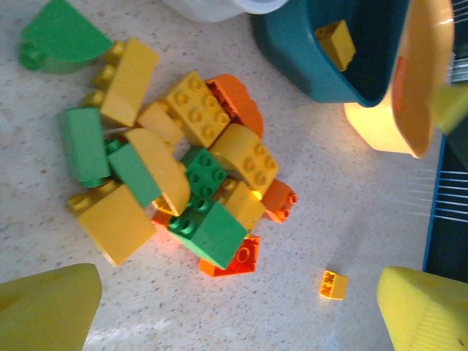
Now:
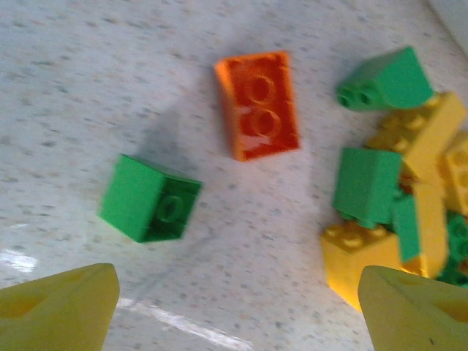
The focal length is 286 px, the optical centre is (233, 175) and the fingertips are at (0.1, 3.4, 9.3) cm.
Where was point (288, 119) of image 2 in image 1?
out of view
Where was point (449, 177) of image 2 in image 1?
[178, 117]
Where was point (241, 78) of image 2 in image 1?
out of view
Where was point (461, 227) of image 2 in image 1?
[204, 158]
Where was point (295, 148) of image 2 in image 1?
out of view
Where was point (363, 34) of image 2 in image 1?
out of view
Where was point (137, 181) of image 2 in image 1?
out of view
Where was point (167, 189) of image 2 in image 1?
out of view
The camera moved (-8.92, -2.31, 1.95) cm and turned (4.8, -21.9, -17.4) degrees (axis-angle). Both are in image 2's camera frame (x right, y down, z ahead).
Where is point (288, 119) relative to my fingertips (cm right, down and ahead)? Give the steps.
Match in image 1: out of view, so can't triangulate
Depth ≈ 13.9 cm
Right of the camera = (x - centre x) × depth / focal length = (288 - 233) × 13.9 / 286 = 2.7 cm
Down from the camera = (y - centre y) × depth / focal length = (119 - 175) × 13.9 / 286 = -2.7 cm
From the fingertips = (right, down, depth) - fingertips = (2.7, -2.7, 13.9) - (0.1, 3.4, 9.3) = (2.6, -6.1, 4.6) cm
Between the fingers? no
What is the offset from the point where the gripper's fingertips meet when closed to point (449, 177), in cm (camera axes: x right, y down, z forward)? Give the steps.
Match in image 1: (178, 117)
Lens distortion: small
Without the rotation = (178, 117) rotated by (-4.8, 21.9, 17.4) degrees = (303, 144)
Parallax in x = 303 - 449 = -146 px
Pixels from centre = 303 - 233 = 70 px
Depth = (focal length × move right - pixels from centre × move ahead) / parallax = (286 × (-8.92) - 70 × 1.95) / (-146) = (-2551.12 - 136.5) / (-146) = -2687.62 / (-146) = 18.4 cm
Right of the camera ≈ 14.1 cm
Down from the camera ≈ 0.1 cm
From the fingertips = (right, down, depth) - fingertips = (14.1, 0.1, 18.4) - (0.1, 3.4, 9.3) = (14.0, -3.3, 9.1) cm
Between the fingers? no
